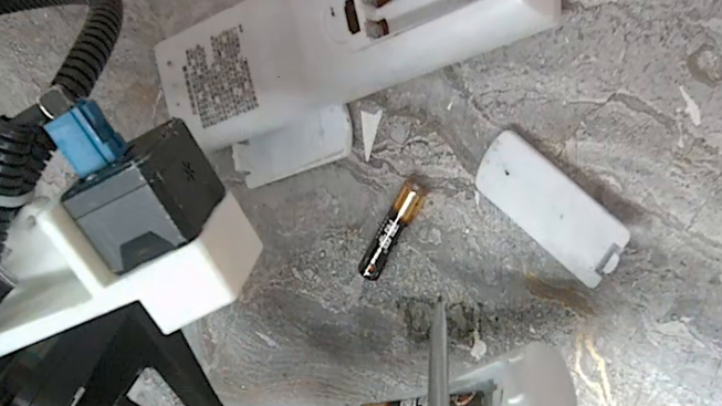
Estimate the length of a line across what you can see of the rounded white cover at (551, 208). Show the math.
Real size ≈ 6.1 cm
Edge pixels: (485, 152), (617, 264)
Size in pixels = √((617 - 485)² + (264 - 152)²) = 173 px
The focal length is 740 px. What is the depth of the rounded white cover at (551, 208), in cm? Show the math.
Depth = focal length × real size / size in pixels = 740 × 6.1 / 173 = 26.1 cm
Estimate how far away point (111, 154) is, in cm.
20.1
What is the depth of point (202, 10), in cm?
33.0
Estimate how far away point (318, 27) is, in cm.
27.9
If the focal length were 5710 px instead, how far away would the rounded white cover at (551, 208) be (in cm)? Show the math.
Depth = focal length × real size / size in pixels = 5710 × 6.1 / 173 = 201.3 cm
